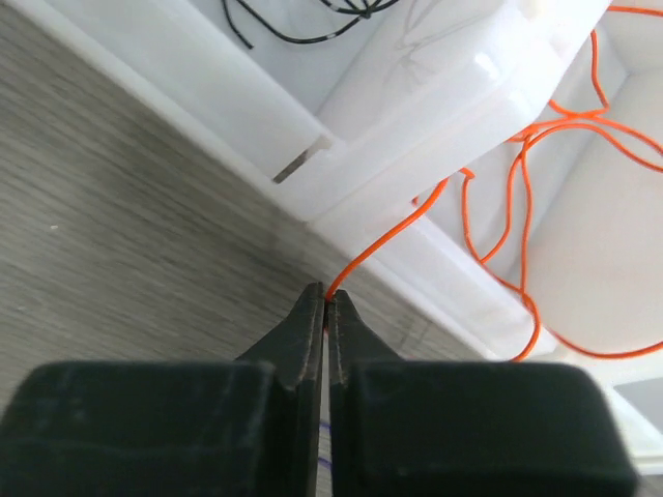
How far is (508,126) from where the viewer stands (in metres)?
0.086

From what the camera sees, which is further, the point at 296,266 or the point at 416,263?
the point at 296,266

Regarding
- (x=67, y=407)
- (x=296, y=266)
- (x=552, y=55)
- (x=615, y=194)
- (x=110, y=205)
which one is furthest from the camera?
(x=615, y=194)

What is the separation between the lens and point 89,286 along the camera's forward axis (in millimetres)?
126

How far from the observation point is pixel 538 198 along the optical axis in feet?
0.635

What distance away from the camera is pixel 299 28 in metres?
0.137

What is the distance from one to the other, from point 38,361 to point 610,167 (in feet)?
0.779

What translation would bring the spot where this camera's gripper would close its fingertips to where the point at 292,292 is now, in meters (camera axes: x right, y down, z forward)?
(-0.013, -0.001, 0.005)

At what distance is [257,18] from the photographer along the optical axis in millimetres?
130

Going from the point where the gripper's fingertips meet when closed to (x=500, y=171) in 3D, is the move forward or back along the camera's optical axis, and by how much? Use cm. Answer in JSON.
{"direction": "forward", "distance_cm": 3.3}

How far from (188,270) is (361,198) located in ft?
0.218

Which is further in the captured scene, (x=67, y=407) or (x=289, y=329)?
(x=289, y=329)

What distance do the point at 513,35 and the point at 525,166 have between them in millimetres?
117

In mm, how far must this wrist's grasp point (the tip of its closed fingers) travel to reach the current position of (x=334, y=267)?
15

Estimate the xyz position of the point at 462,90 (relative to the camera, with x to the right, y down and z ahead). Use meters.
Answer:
(0.026, -0.032, 0.082)

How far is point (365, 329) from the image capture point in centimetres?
10.2

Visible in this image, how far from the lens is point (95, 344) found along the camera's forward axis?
129mm

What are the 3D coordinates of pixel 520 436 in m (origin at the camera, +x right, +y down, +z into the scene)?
(0.015, 0.015, 0.031)

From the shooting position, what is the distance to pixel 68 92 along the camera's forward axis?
0.117 meters

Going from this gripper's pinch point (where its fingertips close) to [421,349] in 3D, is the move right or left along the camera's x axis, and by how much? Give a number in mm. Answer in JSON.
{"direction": "right", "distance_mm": 43}

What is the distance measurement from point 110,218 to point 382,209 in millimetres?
85

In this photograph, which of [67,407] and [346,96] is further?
[346,96]

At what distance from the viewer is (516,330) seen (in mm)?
149

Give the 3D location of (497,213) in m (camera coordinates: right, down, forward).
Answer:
(0.075, -0.016, 0.185)

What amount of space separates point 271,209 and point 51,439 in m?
0.119

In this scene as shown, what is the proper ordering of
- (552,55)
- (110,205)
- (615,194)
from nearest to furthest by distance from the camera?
(552,55) < (110,205) < (615,194)

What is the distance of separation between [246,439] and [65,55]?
0.424ft
